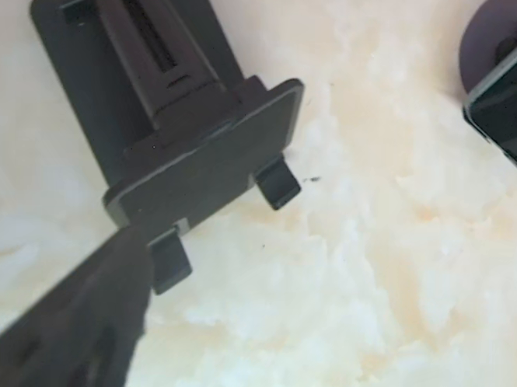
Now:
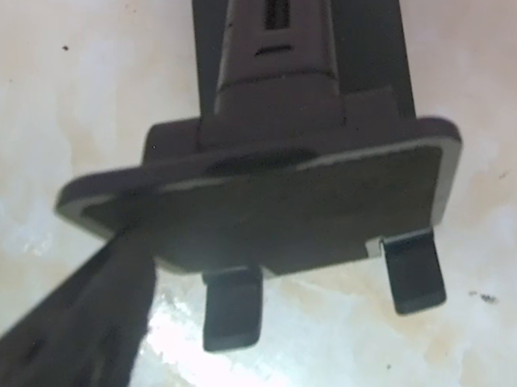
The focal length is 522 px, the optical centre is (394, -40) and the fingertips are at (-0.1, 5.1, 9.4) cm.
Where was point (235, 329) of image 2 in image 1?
[172, 272]
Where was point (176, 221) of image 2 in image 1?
[161, 194]
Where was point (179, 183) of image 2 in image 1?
[169, 163]
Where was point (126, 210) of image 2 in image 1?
[139, 193]
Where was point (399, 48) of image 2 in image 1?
[225, 45]
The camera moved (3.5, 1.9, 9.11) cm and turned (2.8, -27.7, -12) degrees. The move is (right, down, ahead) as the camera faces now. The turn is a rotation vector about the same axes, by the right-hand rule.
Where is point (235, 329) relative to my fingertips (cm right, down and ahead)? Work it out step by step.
Match in image 1: (172, 272)
Lens distortion: small
With the camera's turn undone = (172, 272) rotated by (-2.8, 27.7, 12) degrees = (376, 249)
Disparity in x = 376 − 235 = 141 px
Pixels from centre = 376 − 394 = -18 px
Depth = (focal length × move right − pixels from centre × move ahead) ÷ disparity = (522 × 3.5 − (-18) × 9.11) ÷ 141 = (1827 − (-163.98)) ÷ 141 = 1990.98 ÷ 141 = 14.1 cm
Right of the camera ≈ -4.3 cm
Down from the camera ≈ 9.4 cm
Offset = (right, down, depth) − fingertips = (-4.3, 9.4, 14.1) − (-0.1, 5.1, 9.4) = (-4.2, 4.3, 4.7) cm
Would the fingertips close on that exact spot? no
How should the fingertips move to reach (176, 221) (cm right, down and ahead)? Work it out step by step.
Match in image 1: (161, 194)
Lens distortion: small
With the camera's turn undone = (161, 194) rotated by (-2.8, 27.7, 12) degrees = (382, 175)
Disparity in x = 382 − 176 = 206 px
Pixels from centre = 382 − 394 = -12 px
Depth = (focal length × move right − pixels from centre × move ahead) ÷ disparity = (522 × 3.5 − (-12) × 9.11) ÷ 206 = (1827 − (-109.32)) ÷ 206 = 1936.32 ÷ 206 = 9.4 cm
Right of the camera ≈ -3.9 cm
Down from the camera ≈ 4.4 cm
Offset = (right, down, depth) − fingertips = (-3.9, 4.4, 9.4) − (-0.1, 5.1, 9.4) = (-3.8, -0.7, 0.0) cm
Would the fingertips close on that exact spot? maybe
